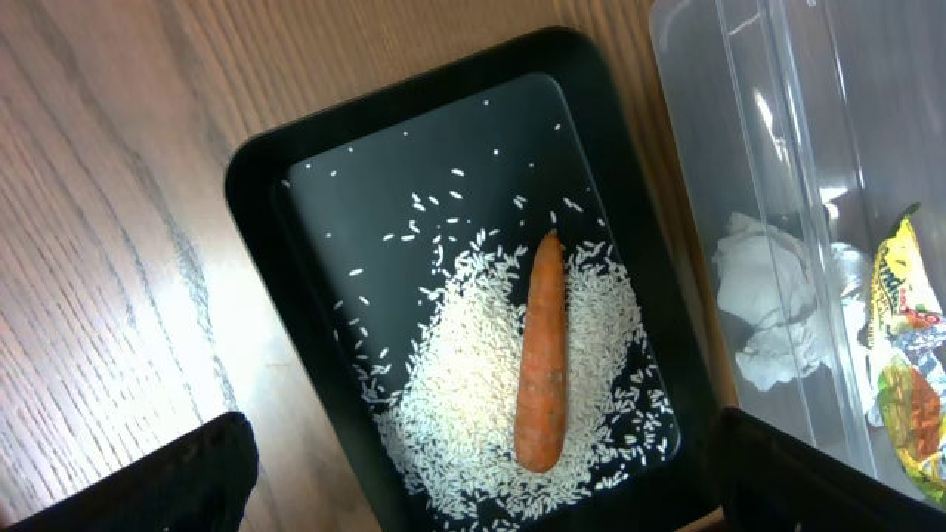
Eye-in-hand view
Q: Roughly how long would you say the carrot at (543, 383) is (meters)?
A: 0.13 meters
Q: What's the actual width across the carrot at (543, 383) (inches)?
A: 1 inch
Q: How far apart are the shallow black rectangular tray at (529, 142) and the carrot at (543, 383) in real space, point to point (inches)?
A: 5 inches
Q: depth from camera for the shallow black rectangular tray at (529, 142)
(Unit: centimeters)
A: 27 centimeters
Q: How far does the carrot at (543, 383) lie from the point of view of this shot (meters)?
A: 0.26 meters
